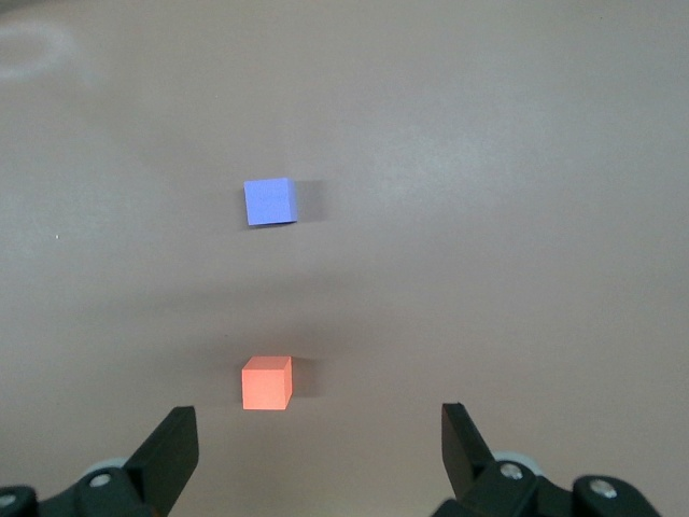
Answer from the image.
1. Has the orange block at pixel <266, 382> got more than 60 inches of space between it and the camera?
nope
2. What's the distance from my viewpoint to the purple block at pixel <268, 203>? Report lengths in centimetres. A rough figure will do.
56 centimetres
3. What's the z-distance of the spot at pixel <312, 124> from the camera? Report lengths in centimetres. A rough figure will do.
61 centimetres
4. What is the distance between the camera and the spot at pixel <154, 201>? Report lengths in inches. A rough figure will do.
25 inches
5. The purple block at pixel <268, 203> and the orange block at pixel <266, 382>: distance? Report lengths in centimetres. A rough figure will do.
26 centimetres
